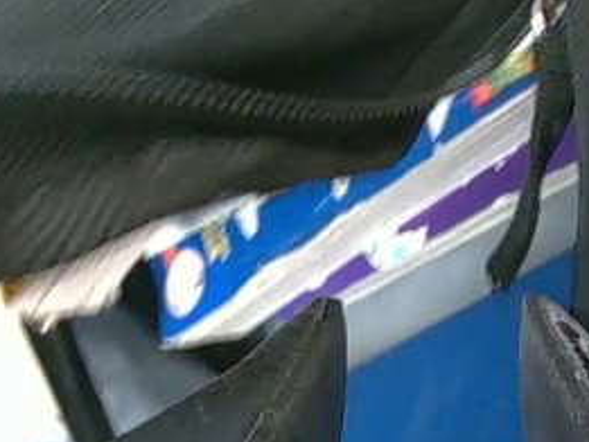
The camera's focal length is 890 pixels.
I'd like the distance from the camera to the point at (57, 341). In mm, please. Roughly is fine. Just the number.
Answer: 332
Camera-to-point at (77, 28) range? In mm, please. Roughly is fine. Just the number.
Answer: 132
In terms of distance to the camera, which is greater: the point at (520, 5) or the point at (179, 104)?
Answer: point at (520, 5)
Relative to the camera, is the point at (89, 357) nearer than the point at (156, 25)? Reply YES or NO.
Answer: NO.
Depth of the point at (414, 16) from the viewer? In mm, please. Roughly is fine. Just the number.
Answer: 135
